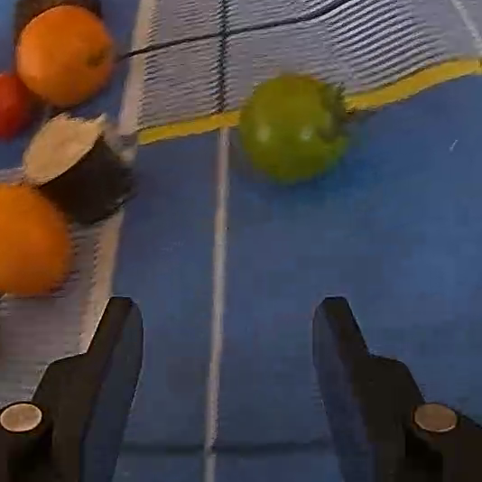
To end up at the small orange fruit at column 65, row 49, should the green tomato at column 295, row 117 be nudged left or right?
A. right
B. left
B
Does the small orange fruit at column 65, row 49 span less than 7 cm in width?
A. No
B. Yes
B
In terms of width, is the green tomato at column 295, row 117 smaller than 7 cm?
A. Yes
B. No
A
